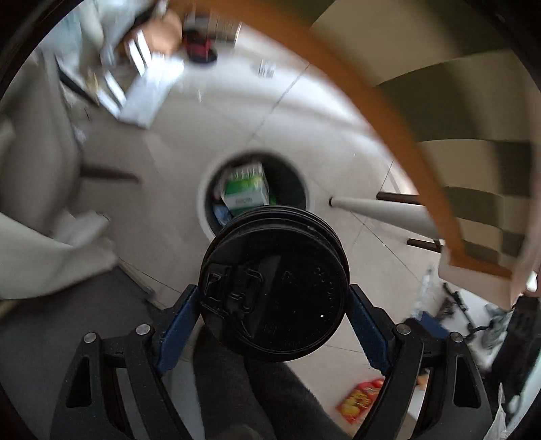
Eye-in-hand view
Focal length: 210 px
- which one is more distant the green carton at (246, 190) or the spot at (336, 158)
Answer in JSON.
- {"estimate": "spot at (336, 158)"}
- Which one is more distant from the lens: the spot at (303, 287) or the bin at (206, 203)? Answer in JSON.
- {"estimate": "bin at (206, 203)"}
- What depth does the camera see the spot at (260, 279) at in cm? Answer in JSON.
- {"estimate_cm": 10}
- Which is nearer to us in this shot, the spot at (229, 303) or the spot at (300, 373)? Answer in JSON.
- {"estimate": "spot at (229, 303)"}
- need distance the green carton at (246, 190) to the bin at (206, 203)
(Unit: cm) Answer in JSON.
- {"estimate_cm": 9}
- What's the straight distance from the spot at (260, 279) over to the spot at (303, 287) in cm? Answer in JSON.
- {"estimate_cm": 2}
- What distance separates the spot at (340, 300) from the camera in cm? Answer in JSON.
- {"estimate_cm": 10}
